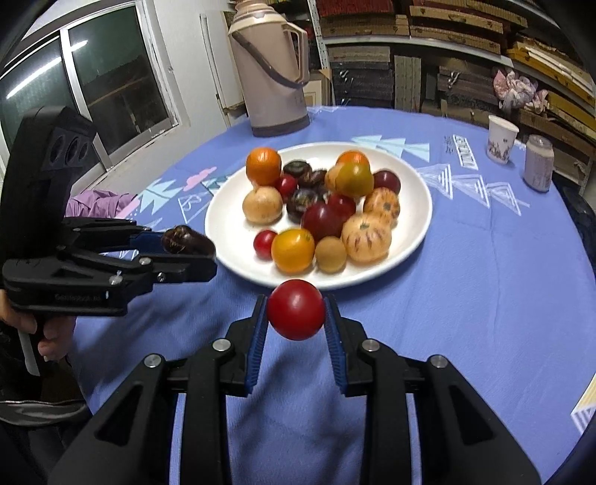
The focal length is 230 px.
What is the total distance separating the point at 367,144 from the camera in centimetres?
39.4

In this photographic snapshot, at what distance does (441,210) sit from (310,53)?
150.6 cm

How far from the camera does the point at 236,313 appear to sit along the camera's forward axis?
197mm

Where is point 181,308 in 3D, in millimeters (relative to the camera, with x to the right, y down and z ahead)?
(-116, 64, 209)

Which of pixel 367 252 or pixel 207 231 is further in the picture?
pixel 207 231

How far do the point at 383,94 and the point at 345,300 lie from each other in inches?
55.12

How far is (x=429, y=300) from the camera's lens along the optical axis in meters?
0.167

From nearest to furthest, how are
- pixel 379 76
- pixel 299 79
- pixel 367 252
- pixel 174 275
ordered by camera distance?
1. pixel 174 275
2. pixel 367 252
3. pixel 299 79
4. pixel 379 76

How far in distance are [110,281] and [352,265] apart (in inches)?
7.12

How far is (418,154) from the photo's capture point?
0.343 m

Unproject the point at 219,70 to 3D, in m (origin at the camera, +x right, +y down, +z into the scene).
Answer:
(-0.522, -1.226, 1.191)

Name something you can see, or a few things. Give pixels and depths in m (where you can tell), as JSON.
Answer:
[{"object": "paper cup", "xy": [501, 138]}, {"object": "tablecloth", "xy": [484, 261], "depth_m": 0.176}]

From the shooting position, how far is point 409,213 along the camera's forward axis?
0.220 meters

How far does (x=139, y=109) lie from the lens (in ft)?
3.323

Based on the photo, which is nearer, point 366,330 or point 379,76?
point 366,330

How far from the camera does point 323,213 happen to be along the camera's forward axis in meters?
0.201

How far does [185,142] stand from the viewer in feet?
4.145

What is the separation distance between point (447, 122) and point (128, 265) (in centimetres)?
70.9
